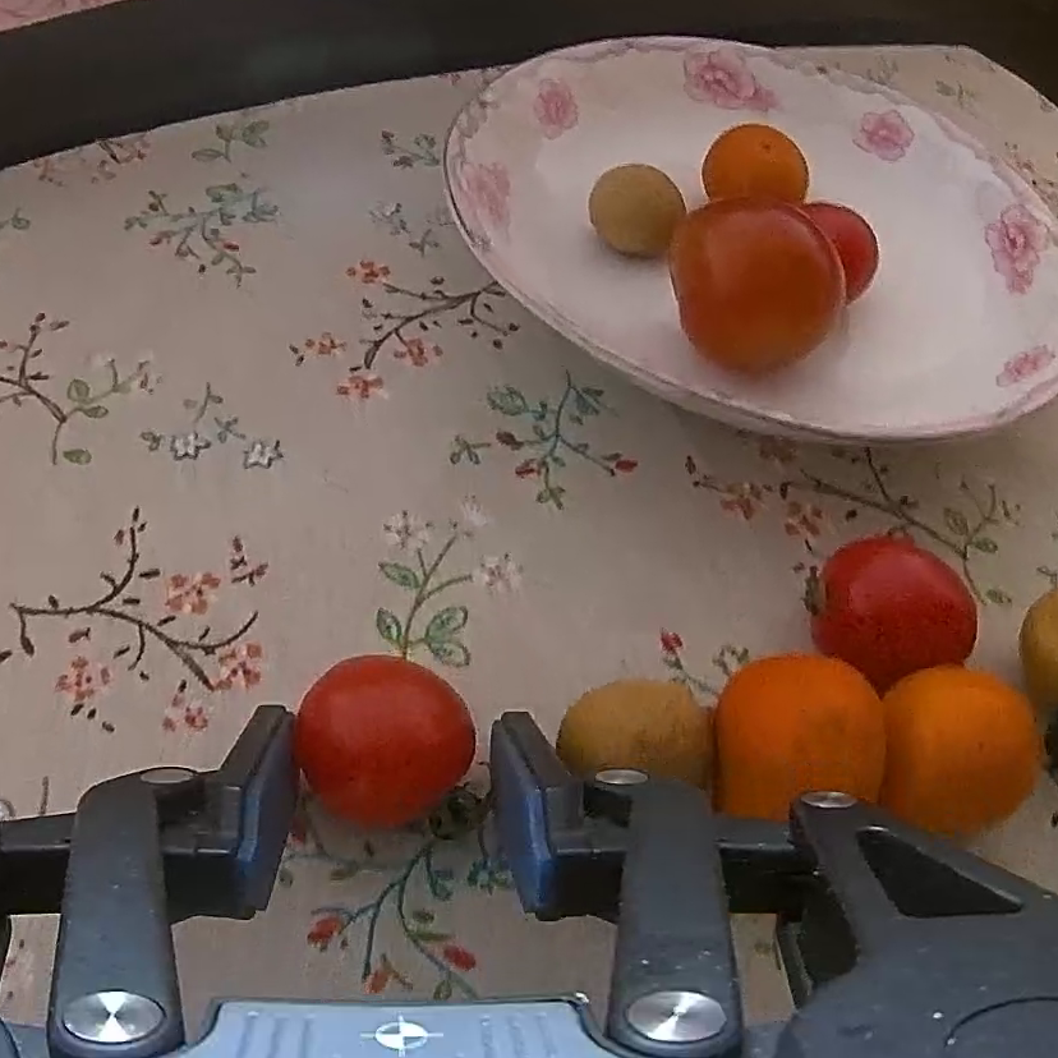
Width of the small red tomato near (385, 737) please.
A: 0.05 m
B: 0.03 m
Answer:
B
What's the distance to the white floral plate near (966, 334) from the camera position?
A: 0.05 m
B: 0.11 m
C: 0.23 m
Answer:
C
